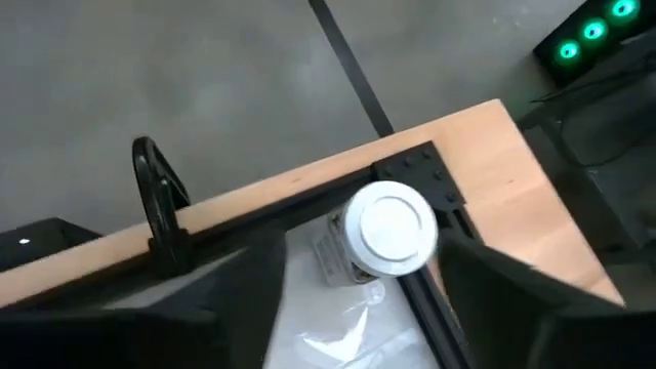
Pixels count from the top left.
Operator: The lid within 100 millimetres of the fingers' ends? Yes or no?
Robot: yes
